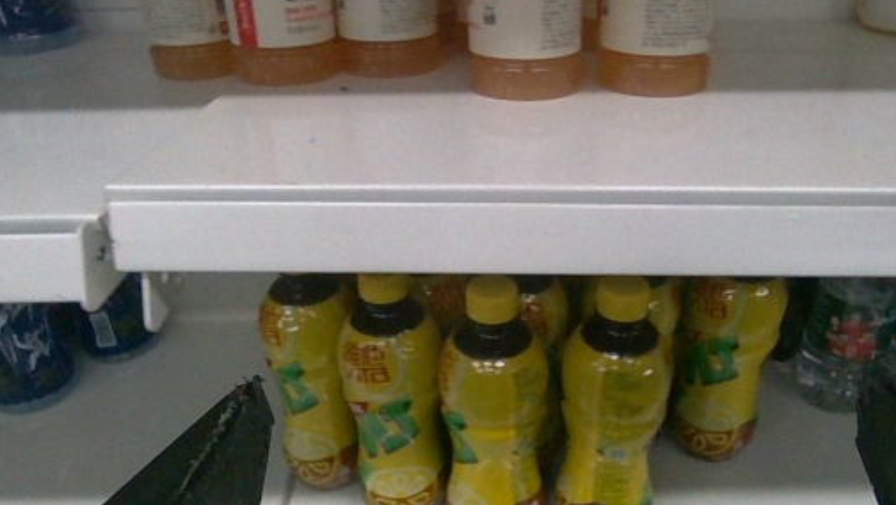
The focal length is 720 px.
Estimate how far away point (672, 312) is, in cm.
48.7
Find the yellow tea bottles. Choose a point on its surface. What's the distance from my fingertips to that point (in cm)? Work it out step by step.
Where the fingertips would meet: at (555, 411), depth ≈ 10.0 cm
Yellow tea bottles: at (496, 413), depth ≈ 41.8 cm
Forward = object depth − fingertip depth = 41.8 − 10.0 = 31.8 cm
Right of the fingertips ≈ -0.7 cm
Down from the fingertips ≈ 7.3 cm
Straight-line distance = √(forward² + right² + down²) = √(31.8² + (-0.7)² + 7.3²) = 32.6 cm
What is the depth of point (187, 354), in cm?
69.1
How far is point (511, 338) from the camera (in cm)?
41.6
